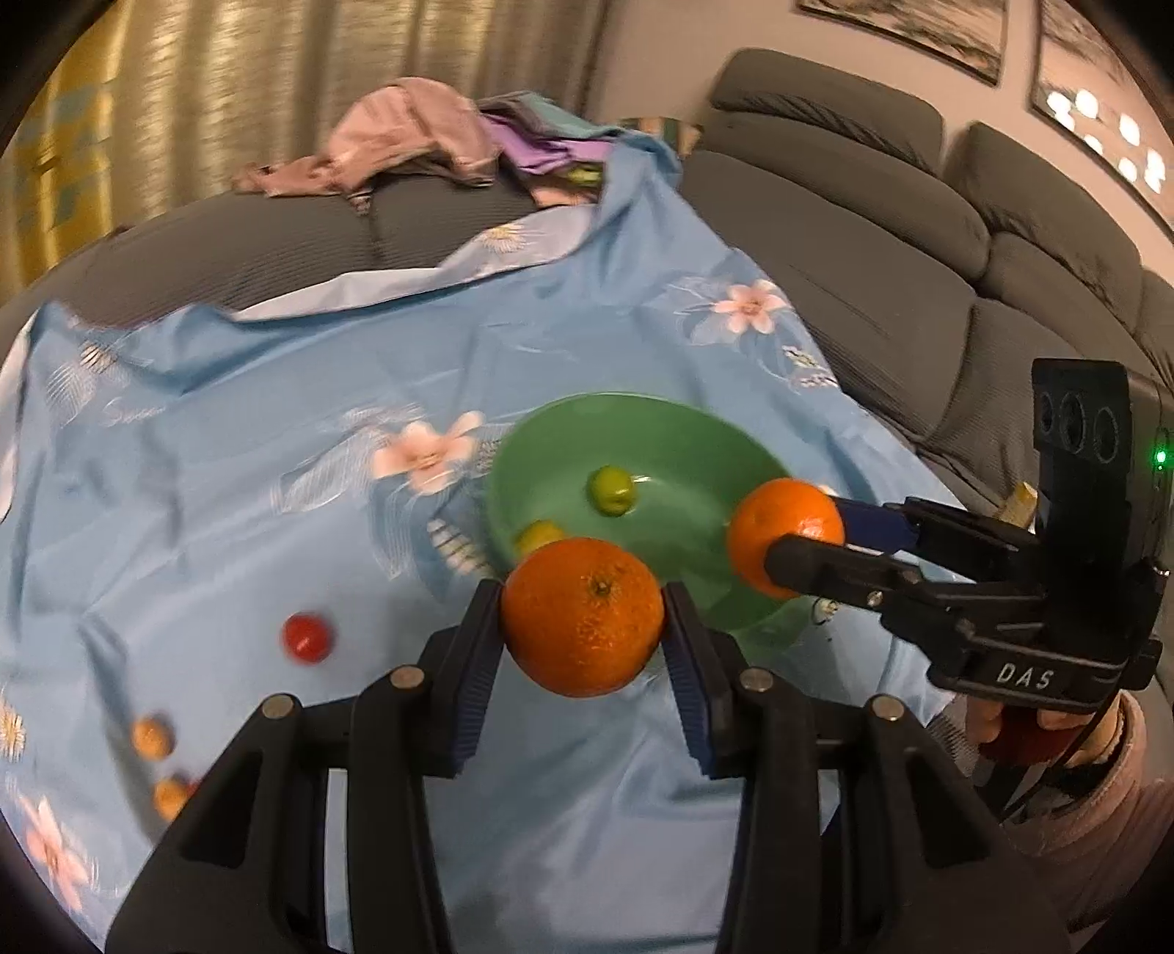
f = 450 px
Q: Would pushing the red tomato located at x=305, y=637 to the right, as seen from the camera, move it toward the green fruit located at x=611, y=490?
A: yes
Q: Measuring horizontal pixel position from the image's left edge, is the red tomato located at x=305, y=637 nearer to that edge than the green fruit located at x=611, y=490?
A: yes
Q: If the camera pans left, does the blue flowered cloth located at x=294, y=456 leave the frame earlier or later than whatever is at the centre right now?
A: later
